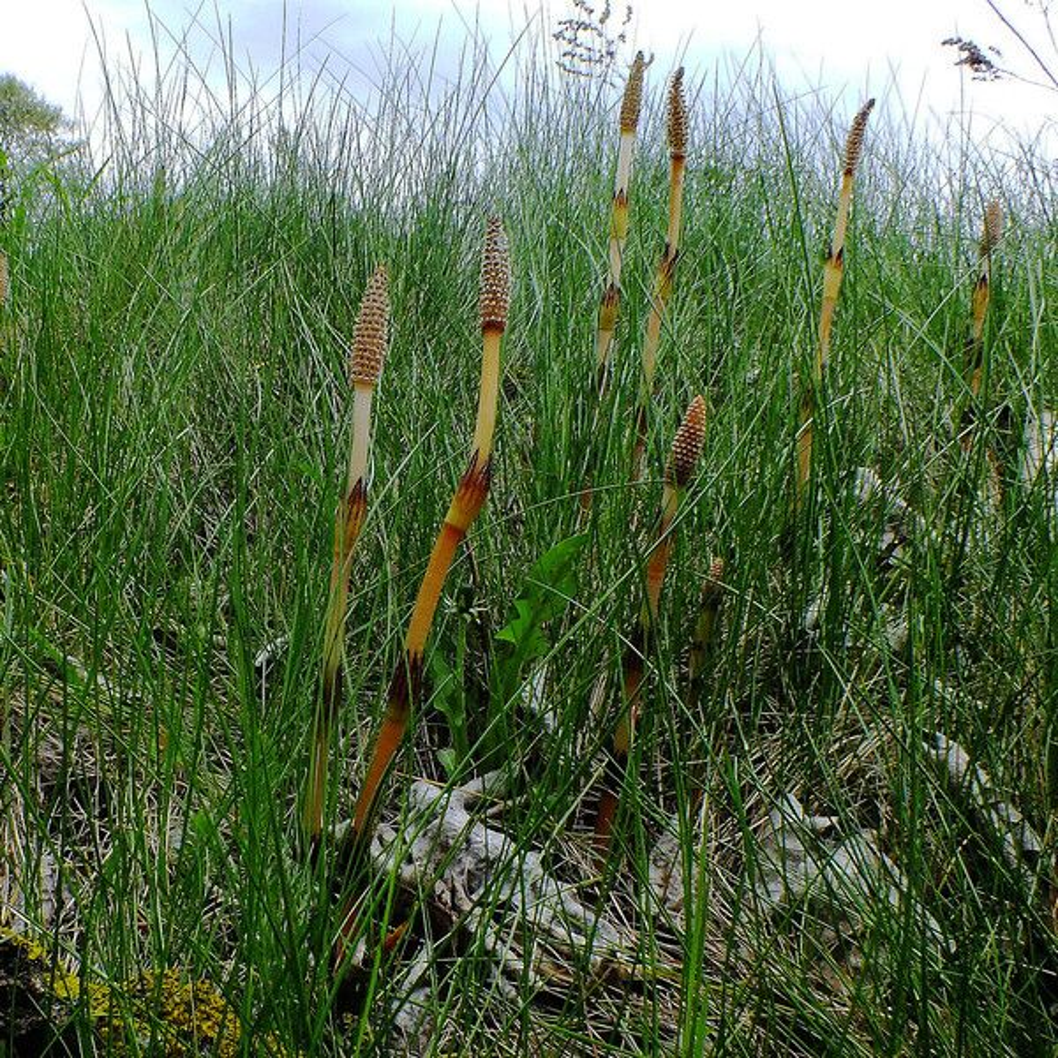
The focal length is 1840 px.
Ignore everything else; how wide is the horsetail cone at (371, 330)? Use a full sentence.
The real width of the horsetail cone at (371, 330) is roughly 9 millimetres.
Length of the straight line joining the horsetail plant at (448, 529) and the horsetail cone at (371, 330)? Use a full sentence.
The horsetail cone at (371, 330) lies at a distance from the horsetail plant at (448, 529) of about 62 millimetres.
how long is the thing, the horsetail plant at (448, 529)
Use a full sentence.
End to end, the horsetail plant at (448, 529) spans about 181 millimetres.
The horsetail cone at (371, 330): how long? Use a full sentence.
The longest measurement of the horsetail cone at (371, 330) is around 33 millimetres.
